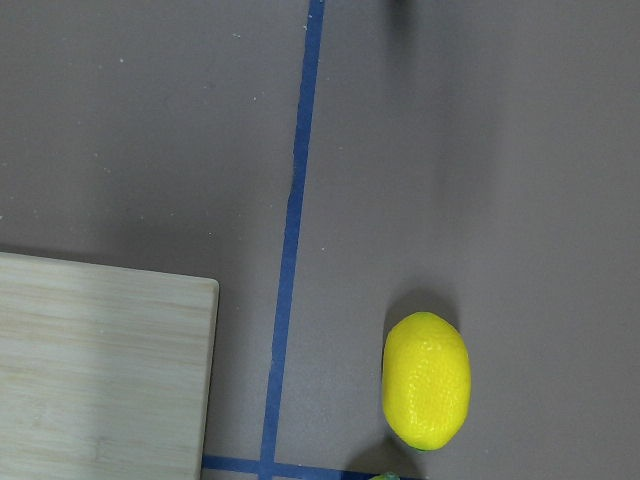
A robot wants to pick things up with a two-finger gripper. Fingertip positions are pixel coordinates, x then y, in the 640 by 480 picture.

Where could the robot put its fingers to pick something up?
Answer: [[365, 367], [477, 377]]

